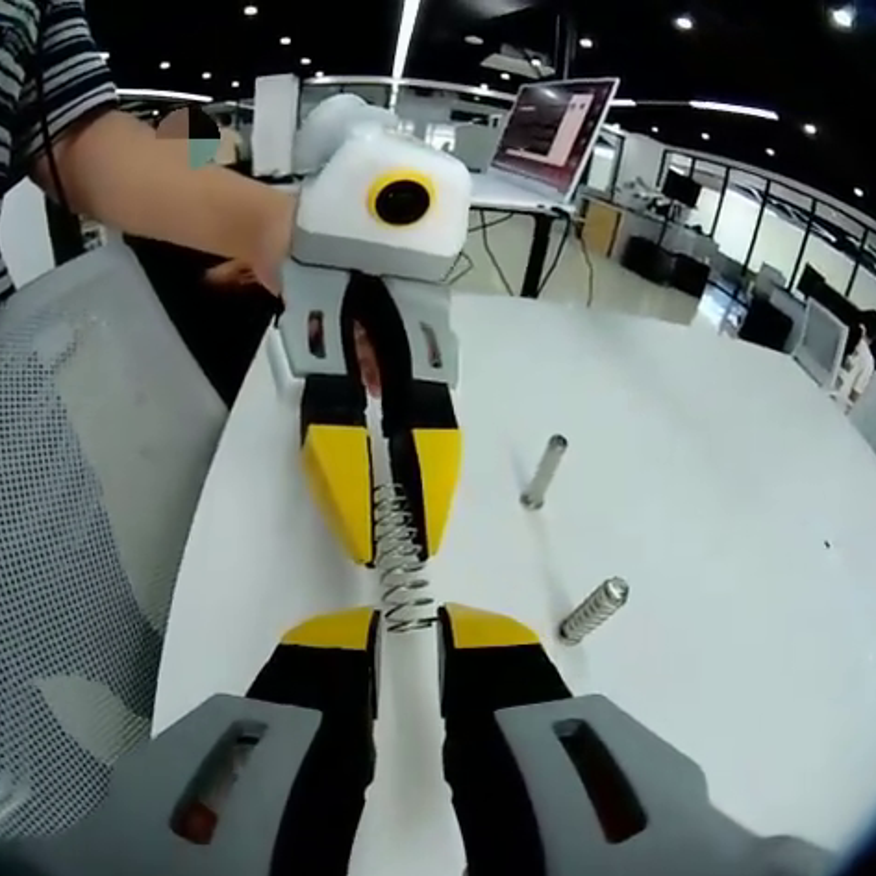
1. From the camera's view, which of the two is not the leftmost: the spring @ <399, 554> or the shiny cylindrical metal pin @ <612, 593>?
The shiny cylindrical metal pin.
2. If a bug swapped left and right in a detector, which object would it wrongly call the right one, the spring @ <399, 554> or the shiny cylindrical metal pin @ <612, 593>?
The spring.
